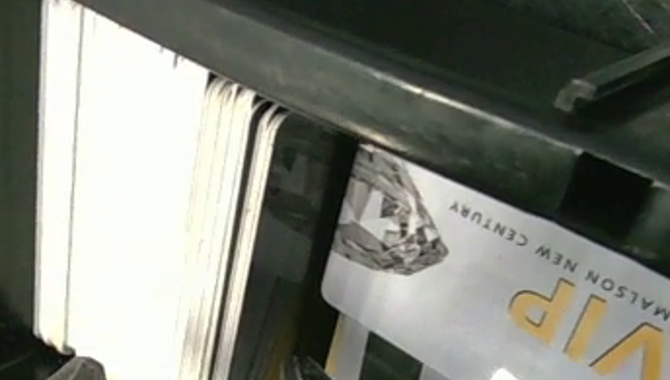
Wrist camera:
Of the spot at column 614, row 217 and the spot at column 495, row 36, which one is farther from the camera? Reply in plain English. For the spot at column 495, row 36 versus the spot at column 614, row 217, the deeper object is the spot at column 495, row 36.
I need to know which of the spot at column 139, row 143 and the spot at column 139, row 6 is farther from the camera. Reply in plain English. When the spot at column 139, row 143 and the spot at column 139, row 6 are compared by camera distance, the farther is the spot at column 139, row 143.
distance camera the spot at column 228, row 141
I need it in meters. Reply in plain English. The spot at column 228, row 141 has a depth from the camera of 0.138 m.
